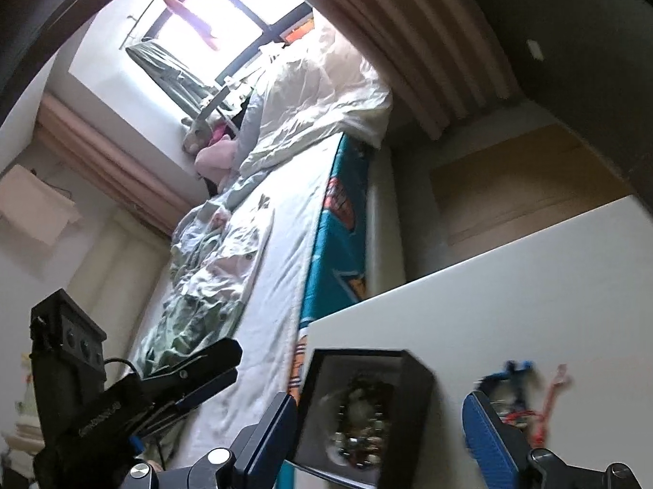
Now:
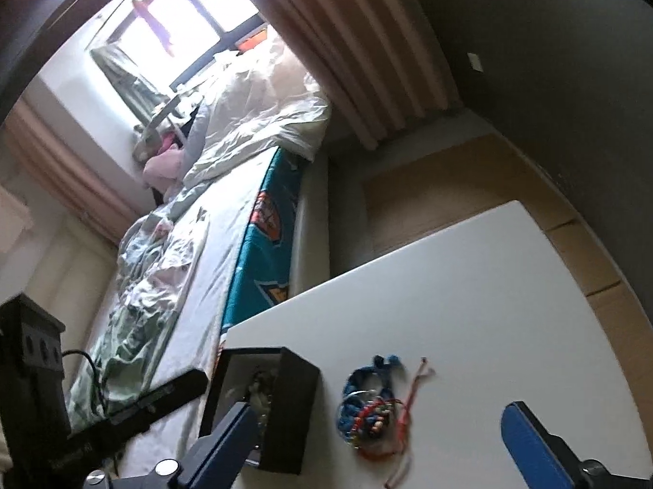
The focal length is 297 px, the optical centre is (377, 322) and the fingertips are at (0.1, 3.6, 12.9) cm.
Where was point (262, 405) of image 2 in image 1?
[365, 415]
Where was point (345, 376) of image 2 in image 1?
[469, 383]
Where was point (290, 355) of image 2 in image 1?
[410, 360]
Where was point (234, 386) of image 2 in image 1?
[330, 392]
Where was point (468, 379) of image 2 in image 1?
[608, 389]
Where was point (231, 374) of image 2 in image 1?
[326, 378]
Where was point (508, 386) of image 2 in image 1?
[646, 397]
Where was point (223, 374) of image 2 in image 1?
[315, 378]
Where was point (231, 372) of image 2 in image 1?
[325, 375]
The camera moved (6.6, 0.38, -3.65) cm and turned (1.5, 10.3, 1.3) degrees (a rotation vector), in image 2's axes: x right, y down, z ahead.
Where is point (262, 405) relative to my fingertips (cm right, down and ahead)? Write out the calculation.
Match in image 1: (365, 415)
Lens distortion: too large to triangulate
Estimated depth ≈ 28.1 cm
Right of the camera ≈ -11.9 cm
Down from the camera ≈ 8.6 cm
From the fingertips = (right, down, depth) − fingertips = (-11.9, 8.6, 28.1) − (0.1, 3.6, 12.9) = (-12.0, 5.0, 15.2) cm
Between the fingers? no
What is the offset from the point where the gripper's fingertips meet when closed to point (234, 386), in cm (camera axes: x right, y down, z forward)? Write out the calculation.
Match in image 1: (330, 392)
Lens distortion: too large to triangulate
Estimated depth ≈ 29.7 cm
Right of the camera ≈ -15.9 cm
Down from the camera ≈ 7.2 cm
From the fingertips = (right, down, depth) − fingertips = (-15.9, 7.2, 29.7) − (0.1, 3.6, 12.9) = (-16.0, 3.6, 16.8) cm
Between the fingers? no
